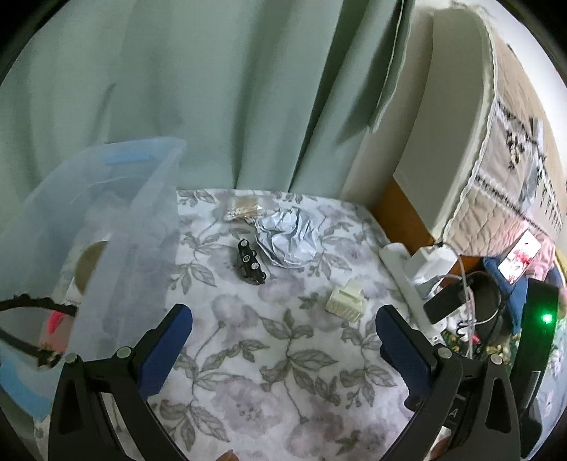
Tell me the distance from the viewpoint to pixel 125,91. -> ~22.9 centimetres
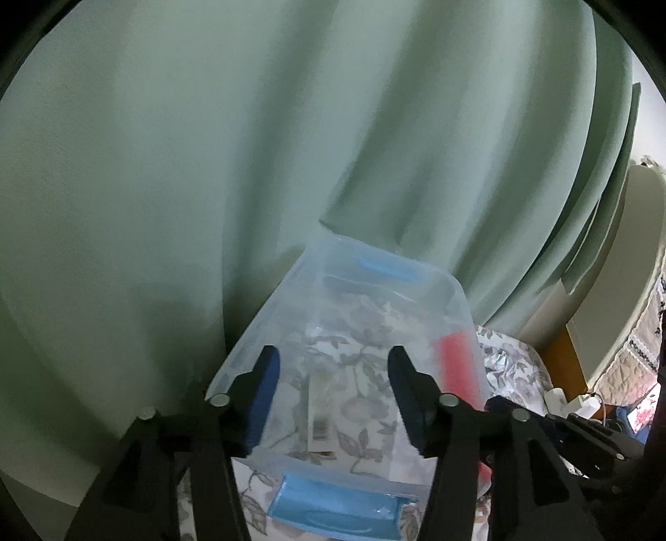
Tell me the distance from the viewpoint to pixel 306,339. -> ~40.9 centimetres
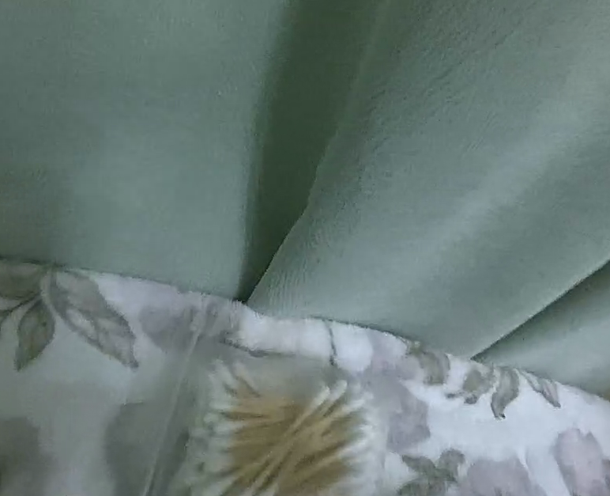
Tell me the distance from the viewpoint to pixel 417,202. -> ~14.4 centimetres
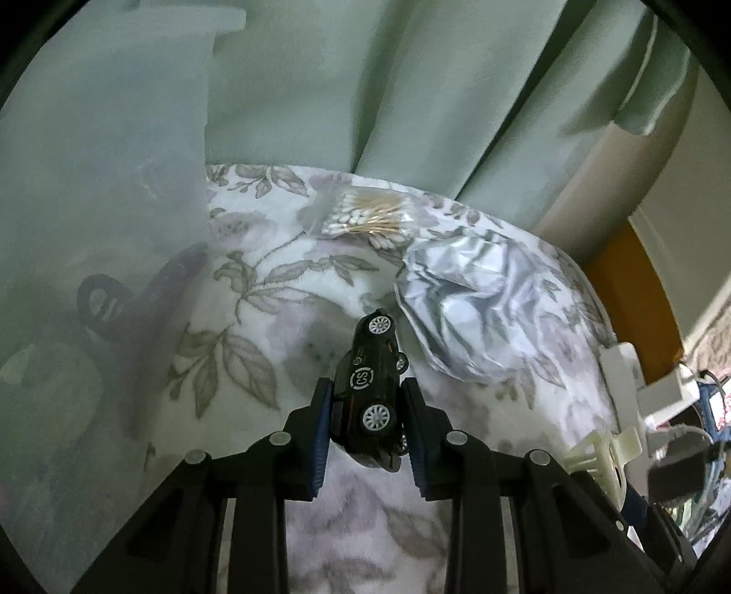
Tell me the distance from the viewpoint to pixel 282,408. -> ~13.6 centimetres
